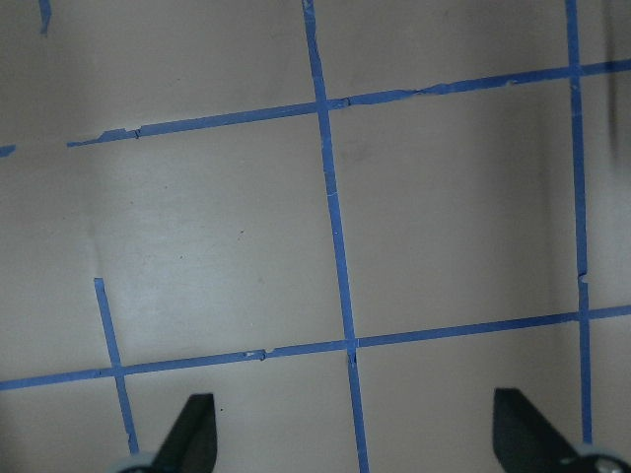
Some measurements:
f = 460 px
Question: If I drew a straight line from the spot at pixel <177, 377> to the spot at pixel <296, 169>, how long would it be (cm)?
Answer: 25.2 cm

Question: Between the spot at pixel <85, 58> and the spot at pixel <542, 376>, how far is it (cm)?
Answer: 55.6 cm

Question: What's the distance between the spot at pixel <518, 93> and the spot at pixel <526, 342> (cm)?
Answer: 25.0 cm

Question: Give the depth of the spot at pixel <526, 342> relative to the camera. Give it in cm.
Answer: 47.3 cm

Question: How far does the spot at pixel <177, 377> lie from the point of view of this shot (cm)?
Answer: 48.5 cm

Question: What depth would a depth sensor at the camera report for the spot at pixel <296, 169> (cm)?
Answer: 44.7 cm

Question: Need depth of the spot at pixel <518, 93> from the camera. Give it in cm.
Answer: 43.2 cm

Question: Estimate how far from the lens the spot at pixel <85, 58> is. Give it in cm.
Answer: 43.2 cm

